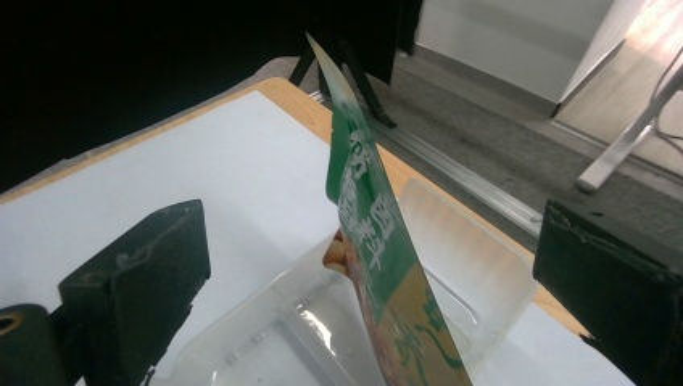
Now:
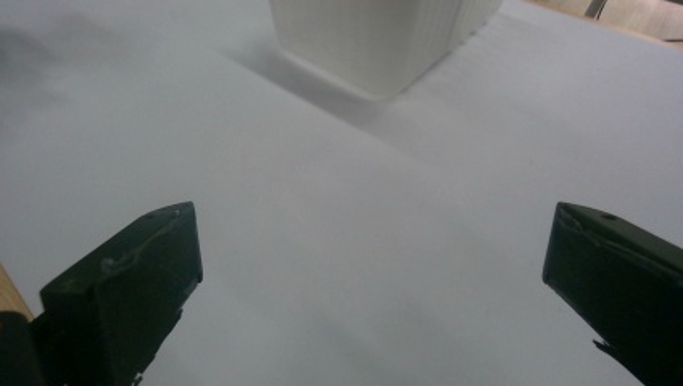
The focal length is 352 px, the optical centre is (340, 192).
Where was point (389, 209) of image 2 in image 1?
out of view
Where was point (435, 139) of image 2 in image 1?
out of view
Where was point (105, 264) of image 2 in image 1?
on the gripper
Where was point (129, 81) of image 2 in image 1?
out of view
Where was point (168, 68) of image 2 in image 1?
out of view
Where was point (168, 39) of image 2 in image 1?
hidden
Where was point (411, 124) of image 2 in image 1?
out of view
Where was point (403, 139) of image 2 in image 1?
out of view
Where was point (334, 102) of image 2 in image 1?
out of view
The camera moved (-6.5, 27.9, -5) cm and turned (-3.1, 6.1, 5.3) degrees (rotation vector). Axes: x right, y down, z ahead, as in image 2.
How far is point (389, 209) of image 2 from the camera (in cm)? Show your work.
In image 1: out of view, so can't triangulate
Depth by eye: about 22.1 cm
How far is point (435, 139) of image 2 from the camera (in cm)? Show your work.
In image 1: out of view, so can't triangulate
Depth by eye: about 25.9 cm
